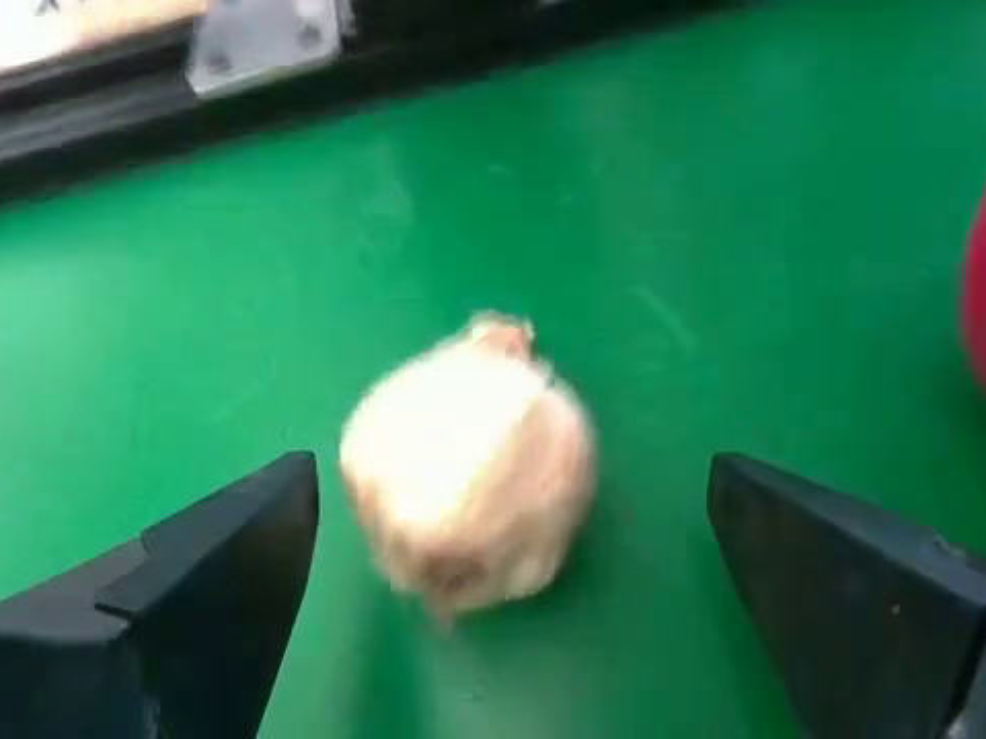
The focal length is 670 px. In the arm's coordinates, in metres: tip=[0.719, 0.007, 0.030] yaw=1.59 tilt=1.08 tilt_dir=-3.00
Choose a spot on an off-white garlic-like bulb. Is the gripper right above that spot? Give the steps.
Off-white garlic-like bulb: at (471, 462)
Where the gripper would land: (523, 492)
Offset right in the picture: about -0.005 m
Offset up in the picture: about -0.003 m
Picture right, in the arm's axes = (cos(yaw), sin(yaw)) = (cos(1.59), sin(1.59)) = (-0.019, 1.000)
Picture up, in the arm's axes = (-sin(yaw), cos(yaw)) = (-1.000, -0.019)
Move = offset right * picture right + offset up * picture up = -0.005 * (-0.019, 1.000) + (-0.003) * (-1.000, -0.019) = (0.003, -0.005) m
Target = tip + move = (0.719, 0.007) + (0.003, -0.005) = (0.722, 0.002) m
Distance to move = sqrt(0.003^2 + (-0.005)^2) = 0.006 m
Lined up (within 0.02 m)? 0.006 < 0.02, so yes
